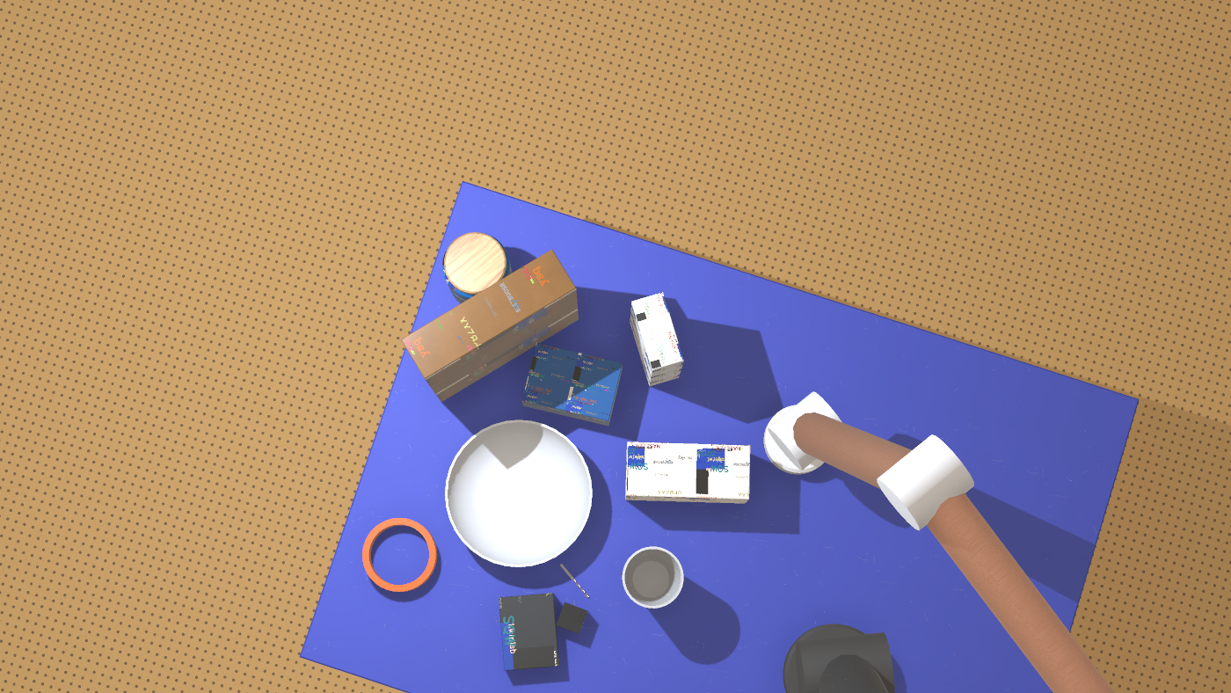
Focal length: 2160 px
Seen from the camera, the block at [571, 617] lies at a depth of 270 cm.
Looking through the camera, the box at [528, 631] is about 270 cm away.
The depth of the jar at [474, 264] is 266 cm.
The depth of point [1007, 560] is 215 cm.
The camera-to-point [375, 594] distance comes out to 273 cm.
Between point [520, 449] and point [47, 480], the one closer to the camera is point [520, 449].
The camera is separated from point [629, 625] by 273 cm.
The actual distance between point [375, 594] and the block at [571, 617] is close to 25 cm.
